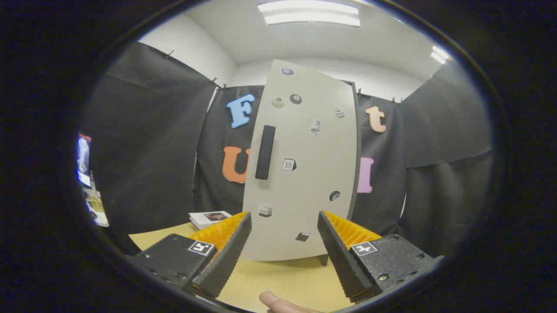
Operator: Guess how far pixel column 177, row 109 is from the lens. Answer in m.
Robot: approximately 0.826 m
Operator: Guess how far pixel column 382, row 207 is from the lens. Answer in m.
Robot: approximately 0.940 m
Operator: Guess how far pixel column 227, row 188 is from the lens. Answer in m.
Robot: approximately 1.076 m
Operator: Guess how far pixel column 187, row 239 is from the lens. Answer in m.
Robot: approximately 0.070 m
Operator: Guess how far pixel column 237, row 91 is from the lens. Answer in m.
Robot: approximately 1.228 m
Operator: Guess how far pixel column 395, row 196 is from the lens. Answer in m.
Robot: approximately 0.915 m
